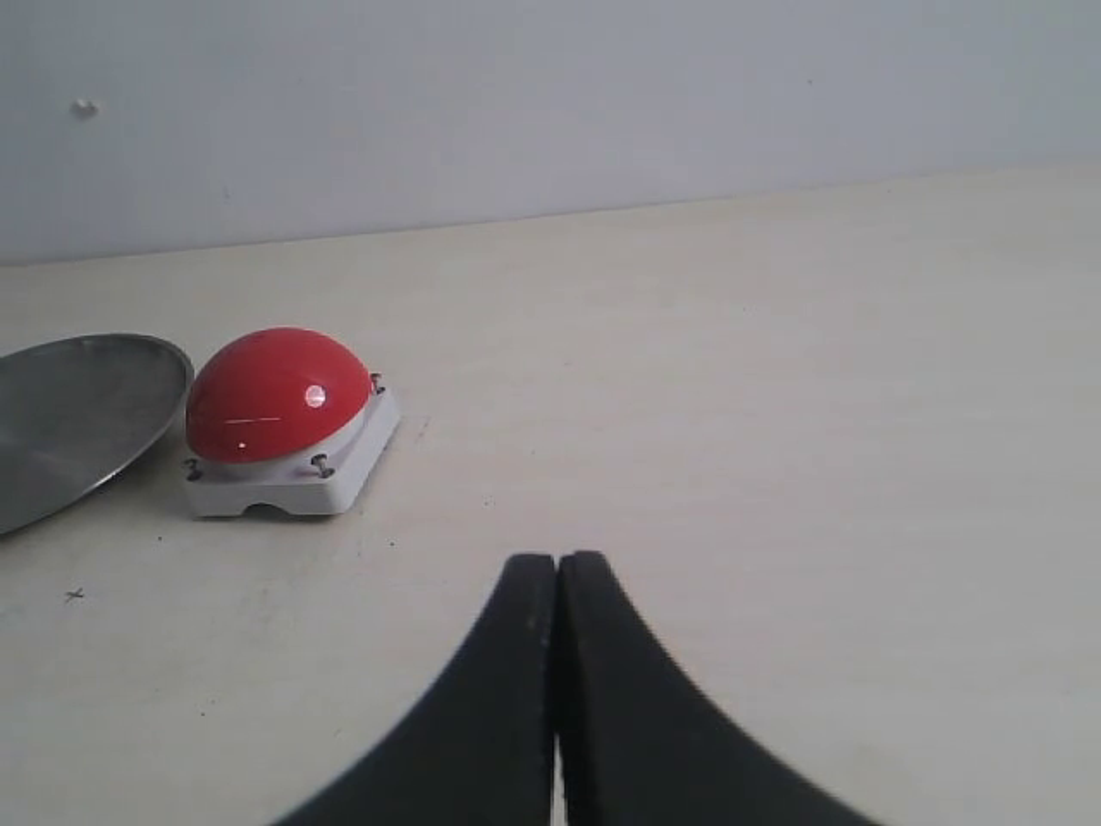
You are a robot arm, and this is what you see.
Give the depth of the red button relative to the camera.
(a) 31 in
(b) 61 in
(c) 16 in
c
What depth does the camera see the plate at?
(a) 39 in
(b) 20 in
b
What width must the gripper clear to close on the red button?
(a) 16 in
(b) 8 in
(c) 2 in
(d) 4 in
d
